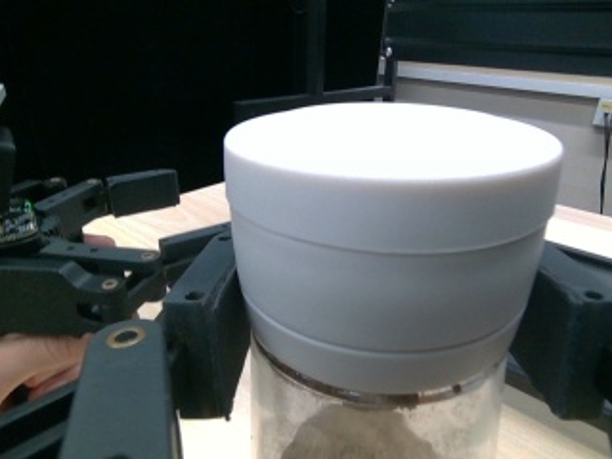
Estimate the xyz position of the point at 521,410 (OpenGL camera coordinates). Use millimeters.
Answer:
(135, -113, -250)

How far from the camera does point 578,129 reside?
4.389 ft

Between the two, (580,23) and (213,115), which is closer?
(580,23)

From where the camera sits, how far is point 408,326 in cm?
6.2

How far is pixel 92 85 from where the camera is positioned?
3.692ft

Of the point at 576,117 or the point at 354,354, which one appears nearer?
the point at 354,354

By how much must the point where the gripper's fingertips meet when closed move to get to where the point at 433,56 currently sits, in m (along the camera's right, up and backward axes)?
(0.103, 0.169, -0.272)

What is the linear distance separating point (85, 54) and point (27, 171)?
32.8 centimetres

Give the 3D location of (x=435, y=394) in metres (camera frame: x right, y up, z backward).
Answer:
(0.022, -0.028, -0.069)

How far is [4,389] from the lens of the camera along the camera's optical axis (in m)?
0.178

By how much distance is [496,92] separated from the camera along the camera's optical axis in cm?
148.0

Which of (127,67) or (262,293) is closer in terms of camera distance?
(262,293)

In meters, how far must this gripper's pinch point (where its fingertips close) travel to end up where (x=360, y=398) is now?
0.048

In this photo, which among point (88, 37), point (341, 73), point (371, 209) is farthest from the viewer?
point (341, 73)

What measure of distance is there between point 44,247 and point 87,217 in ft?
0.214

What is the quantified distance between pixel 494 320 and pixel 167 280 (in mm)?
155

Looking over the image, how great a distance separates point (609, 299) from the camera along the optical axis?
0.067m

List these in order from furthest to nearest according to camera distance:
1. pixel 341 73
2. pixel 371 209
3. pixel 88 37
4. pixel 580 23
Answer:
1. pixel 341 73
2. pixel 88 37
3. pixel 580 23
4. pixel 371 209

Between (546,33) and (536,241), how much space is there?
331mm

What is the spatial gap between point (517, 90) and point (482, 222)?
163.6 centimetres

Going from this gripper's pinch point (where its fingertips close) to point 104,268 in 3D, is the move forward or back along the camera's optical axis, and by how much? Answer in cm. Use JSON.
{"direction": "forward", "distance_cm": 6.7}

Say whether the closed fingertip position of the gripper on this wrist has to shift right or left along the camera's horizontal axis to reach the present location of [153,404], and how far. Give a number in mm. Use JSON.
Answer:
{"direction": "left", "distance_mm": 37}

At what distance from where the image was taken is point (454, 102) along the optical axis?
159.9cm

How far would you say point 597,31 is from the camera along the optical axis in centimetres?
29.2

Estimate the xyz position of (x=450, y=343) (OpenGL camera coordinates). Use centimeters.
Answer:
(2.3, -1.8, -6.5)

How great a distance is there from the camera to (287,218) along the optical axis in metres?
0.061

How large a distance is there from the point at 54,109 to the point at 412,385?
1251mm
